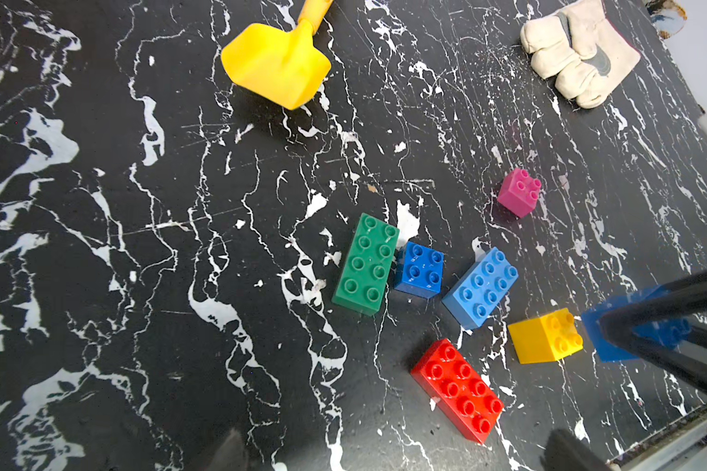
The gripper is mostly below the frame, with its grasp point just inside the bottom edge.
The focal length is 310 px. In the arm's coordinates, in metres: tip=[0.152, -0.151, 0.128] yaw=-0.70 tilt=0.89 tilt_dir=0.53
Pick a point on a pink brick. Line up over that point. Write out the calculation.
Pink brick: pixel (519, 193)
Where the gripper would land: (327, 419)
Offset right in the image ≈ 0.162 m
Offset up in the image ≈ 0.180 m
Image right, in the arm's axes = (cos(yaw), sin(yaw)) = (cos(-0.70), sin(-0.70)) = (0.765, -0.644)
Image up, in the arm's axes = (-sin(yaw), cos(yaw)) = (0.644, 0.765)
Move = offset right × image right + offset up × image up = 0.162 × (0.765, -0.644) + 0.180 × (0.644, 0.765) = (0.240, 0.033) m
New position = tip + move = (0.152, -0.151) + (0.240, 0.033) = (0.392, -0.118) m
Distance to move = √(0.240² + 0.033²) = 0.242 m
Lined up already (within 0.02 m)? 0.242 ≥ 0.02, so no
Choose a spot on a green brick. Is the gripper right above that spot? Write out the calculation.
Green brick: pixel (358, 294)
Where the gripper would land: (327, 419)
Offset right in the image ≈ 0.012 m
Offset up in the image ≈ 0.074 m
Image right, in the arm's axes = (cos(yaw), sin(yaw)) = (cos(-0.70), sin(-0.70)) = (0.765, -0.644)
Image up, in the arm's axes = (-sin(yaw), cos(yaw)) = (0.644, 0.765)
Move = offset right × image right + offset up × image up = 0.012 × (0.765, -0.644) + 0.074 × (0.644, 0.765) = (0.057, 0.049) m
New position = tip + move = (0.152, -0.151) + (0.057, 0.049) = (0.209, -0.102) m
Distance to move = √(0.057² + 0.049²) = 0.075 m
Lined up (within 0.02 m)? 0.075 ≥ 0.02, so no
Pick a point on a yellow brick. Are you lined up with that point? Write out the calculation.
Yellow brick: pixel (547, 338)
Where the gripper would land: (327, 419)
Offset right in the image ≈ 0.153 m
Offset up in the image ≈ 0.050 m
Image right, in the arm's axes = (cos(yaw), sin(yaw)) = (cos(-0.70), sin(-0.70)) = (0.765, -0.644)
Image up, in the arm's axes = (-sin(yaw), cos(yaw)) = (0.644, 0.765)
Move = offset right × image right + offset up × image up = 0.153 × (0.765, -0.644) + 0.050 × (0.644, 0.765) = (0.149, -0.060) m
New position = tip + move = (0.152, -0.151) + (0.149, -0.060) = (0.301, -0.211) m
Distance to move = √(0.149² + (-0.060)²) = 0.161 m
Lined up (within 0.02 m)? 0.161 ≥ 0.02, so no
